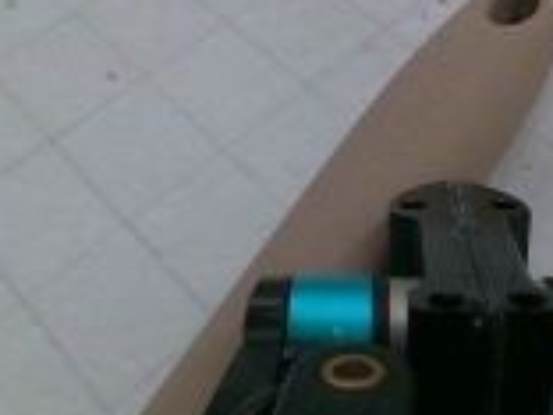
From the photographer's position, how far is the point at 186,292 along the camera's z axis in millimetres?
121

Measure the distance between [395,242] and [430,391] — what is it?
2.4cm

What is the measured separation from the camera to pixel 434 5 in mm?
146

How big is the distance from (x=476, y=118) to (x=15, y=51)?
9.3 centimetres

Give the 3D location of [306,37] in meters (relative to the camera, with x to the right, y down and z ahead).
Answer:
(0.006, -0.032, 0.146)

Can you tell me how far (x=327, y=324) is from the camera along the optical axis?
0.076m

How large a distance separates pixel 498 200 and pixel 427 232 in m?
0.014

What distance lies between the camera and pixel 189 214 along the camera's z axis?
0.129 meters

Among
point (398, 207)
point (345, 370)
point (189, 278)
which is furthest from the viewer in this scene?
point (189, 278)

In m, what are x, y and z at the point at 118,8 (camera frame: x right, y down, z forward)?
(-0.030, -0.039, 0.157)

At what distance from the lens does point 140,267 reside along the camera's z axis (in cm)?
12.5

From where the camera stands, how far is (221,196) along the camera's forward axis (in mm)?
129

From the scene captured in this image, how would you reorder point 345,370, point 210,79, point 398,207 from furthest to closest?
point 210,79, point 398,207, point 345,370

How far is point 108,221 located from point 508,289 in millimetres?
77

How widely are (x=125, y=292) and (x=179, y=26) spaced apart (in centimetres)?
5.7

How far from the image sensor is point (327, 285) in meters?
0.079

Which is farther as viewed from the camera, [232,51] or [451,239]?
[232,51]

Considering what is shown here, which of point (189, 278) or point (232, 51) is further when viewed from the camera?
point (232, 51)

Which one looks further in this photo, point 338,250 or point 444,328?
point 338,250

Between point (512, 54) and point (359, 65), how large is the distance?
3.3 cm

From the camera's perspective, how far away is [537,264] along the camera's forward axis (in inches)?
4.44

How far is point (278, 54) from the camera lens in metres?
0.145

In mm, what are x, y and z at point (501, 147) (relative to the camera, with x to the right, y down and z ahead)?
(34, -9, 115)
